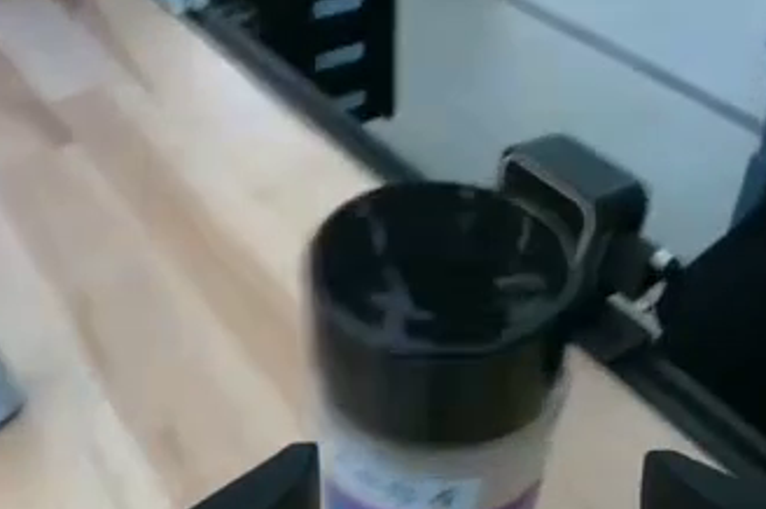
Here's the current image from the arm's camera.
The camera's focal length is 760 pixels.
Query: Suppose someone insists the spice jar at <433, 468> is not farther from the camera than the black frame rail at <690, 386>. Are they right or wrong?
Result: Right
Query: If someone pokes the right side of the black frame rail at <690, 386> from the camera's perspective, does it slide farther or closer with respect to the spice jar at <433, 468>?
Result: Closer
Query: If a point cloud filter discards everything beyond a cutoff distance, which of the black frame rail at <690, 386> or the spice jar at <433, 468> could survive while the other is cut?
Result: The spice jar
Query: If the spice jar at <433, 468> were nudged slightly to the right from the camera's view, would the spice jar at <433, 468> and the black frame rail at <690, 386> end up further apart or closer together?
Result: Closer together
